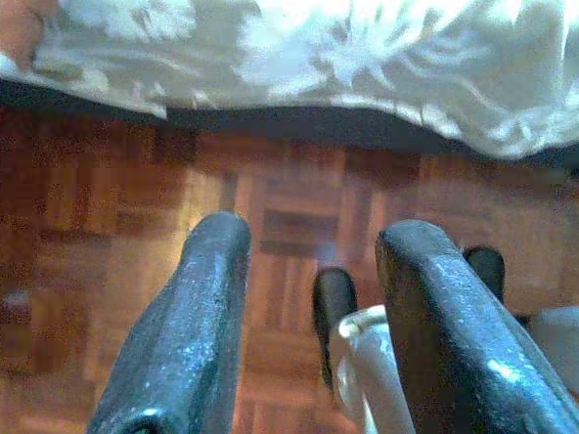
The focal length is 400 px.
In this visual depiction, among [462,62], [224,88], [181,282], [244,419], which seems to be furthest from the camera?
[244,419]

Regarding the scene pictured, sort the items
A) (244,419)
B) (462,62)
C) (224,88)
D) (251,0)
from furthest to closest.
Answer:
1. (244,419)
2. (224,88)
3. (462,62)
4. (251,0)

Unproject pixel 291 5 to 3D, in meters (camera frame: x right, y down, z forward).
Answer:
(0.002, -0.145, 0.266)

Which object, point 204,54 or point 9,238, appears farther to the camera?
point 9,238

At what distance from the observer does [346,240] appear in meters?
0.686

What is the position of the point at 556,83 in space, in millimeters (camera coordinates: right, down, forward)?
(210, -105, 307)

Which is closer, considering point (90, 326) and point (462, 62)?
point (462, 62)

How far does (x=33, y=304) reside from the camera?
699 mm

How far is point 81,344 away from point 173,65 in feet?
1.881

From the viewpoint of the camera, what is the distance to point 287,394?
681 millimetres

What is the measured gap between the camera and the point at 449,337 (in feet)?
0.202

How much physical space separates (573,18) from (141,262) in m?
0.664

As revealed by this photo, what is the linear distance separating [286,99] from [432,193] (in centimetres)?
38.8

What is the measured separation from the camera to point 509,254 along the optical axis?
68.1 cm

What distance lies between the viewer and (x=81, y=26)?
29.2 centimetres

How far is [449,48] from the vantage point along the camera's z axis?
0.291 metres

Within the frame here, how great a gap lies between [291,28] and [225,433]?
0.276m

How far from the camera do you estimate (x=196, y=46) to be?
1.016 ft

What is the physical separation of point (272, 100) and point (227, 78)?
0.063m

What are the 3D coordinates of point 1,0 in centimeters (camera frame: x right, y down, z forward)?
(-18.0, -13.5, 24.1)

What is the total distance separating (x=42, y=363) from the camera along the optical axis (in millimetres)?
698

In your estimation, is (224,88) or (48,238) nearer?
(224,88)

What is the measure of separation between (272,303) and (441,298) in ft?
2.092
